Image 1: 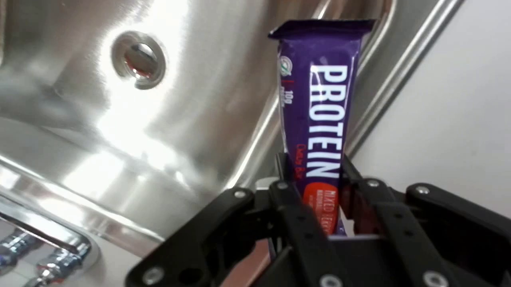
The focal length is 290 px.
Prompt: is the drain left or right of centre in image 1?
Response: left

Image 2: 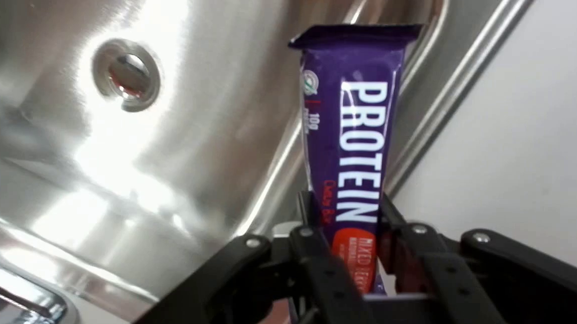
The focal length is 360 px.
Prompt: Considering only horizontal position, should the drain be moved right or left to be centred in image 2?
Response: right

